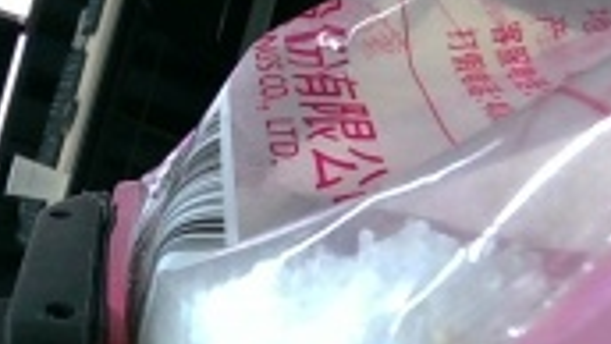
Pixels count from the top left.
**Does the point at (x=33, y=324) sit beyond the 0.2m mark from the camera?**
no

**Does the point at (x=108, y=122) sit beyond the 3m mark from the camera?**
no

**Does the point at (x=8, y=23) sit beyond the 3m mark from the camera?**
no

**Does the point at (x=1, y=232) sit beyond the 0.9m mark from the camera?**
yes

